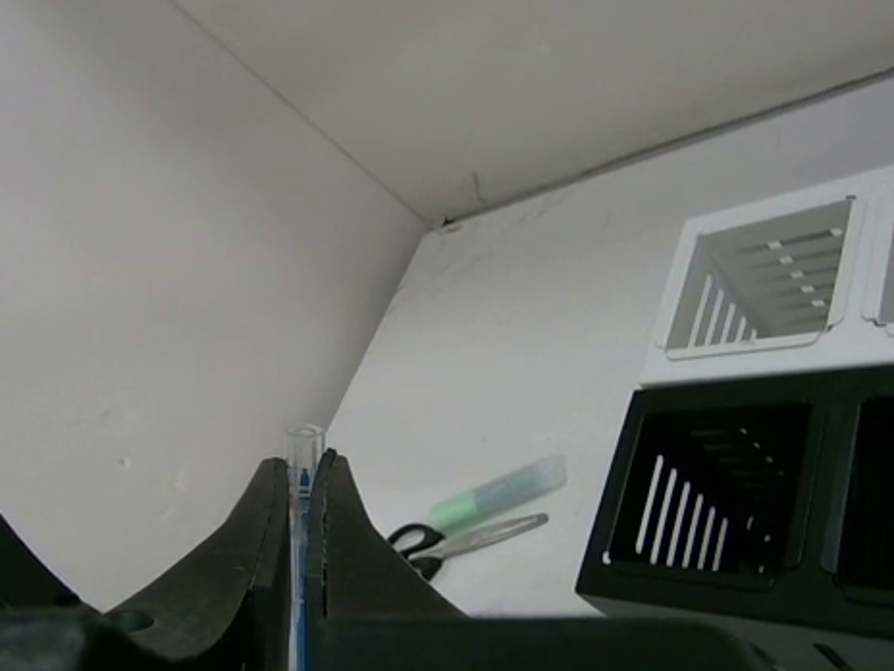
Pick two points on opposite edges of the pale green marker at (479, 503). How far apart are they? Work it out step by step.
Physical span ~ 11.5 cm
Endpoints: (431, 524), (564, 468)
Apparent span = sqrt((564 - 431)**2 + (524 - 468)**2) = 144 px
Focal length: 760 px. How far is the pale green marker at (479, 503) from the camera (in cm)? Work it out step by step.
Depth = focal length * physical span / apparent span = 760 * 11.5 / 144 = 60.7 cm
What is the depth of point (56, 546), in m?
0.726
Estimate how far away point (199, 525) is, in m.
0.804
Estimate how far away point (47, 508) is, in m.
0.726
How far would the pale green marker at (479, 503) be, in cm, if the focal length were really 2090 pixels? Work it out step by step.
Depth = focal length * physical span / apparent span = 2090 * 11.5 / 144 = 166.9 cm
